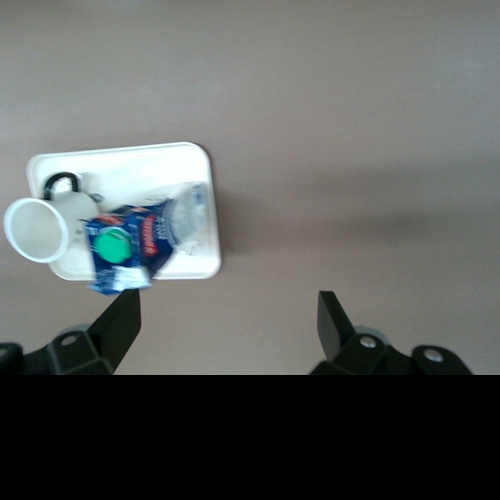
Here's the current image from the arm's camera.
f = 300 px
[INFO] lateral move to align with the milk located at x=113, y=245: 11.9 cm left
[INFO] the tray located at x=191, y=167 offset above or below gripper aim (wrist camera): 5.7 cm up
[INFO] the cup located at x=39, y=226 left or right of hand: left
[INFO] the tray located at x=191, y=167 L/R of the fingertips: left
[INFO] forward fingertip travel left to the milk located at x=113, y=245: 12.1 cm
